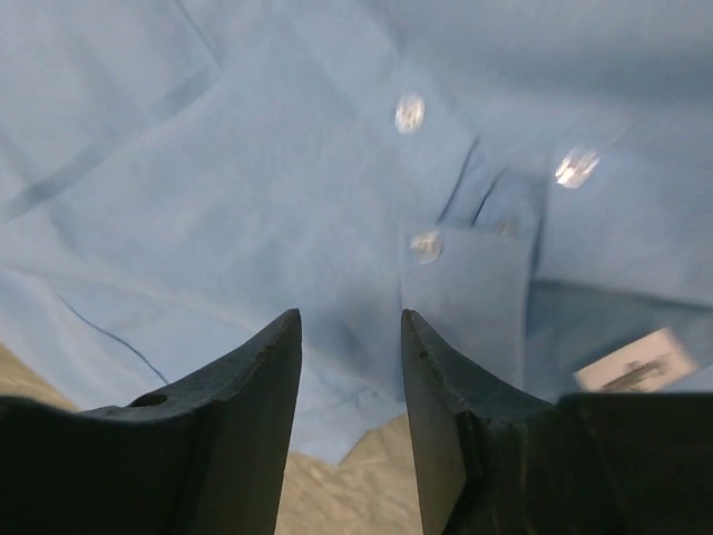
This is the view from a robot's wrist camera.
**Question:** How long would a straight line from point <358, 475> to the buttons at <411, 112> be?
**Answer:** 19.7cm

**Question:** Please tell me the depth of the white label at <630, 369> as seen from the camera.
**Answer:** 19.1cm

**Question:** What's the camera's distance to the buttons at <411, 112>?
**Answer:** 18.5cm

**Question:** What is the depth value of point <339, 205>?
**Answer:** 19.8cm

**Question:** Does point <197, 36> fall at a range of less than 9.6cm from the camera? Return a boolean.
**Answer:** False

**Question:** Identify whichever of point <358, 475> and point <344, 251> lies farther from the camera.
**Answer:** Point <358, 475>

**Question:** Depth reading at point <528, 353>?
**Answer:** 19.9cm

**Question:** Estimate the real-world distance between the white label at <630, 369> and point <528, 353>.
**Answer:** 4.3cm

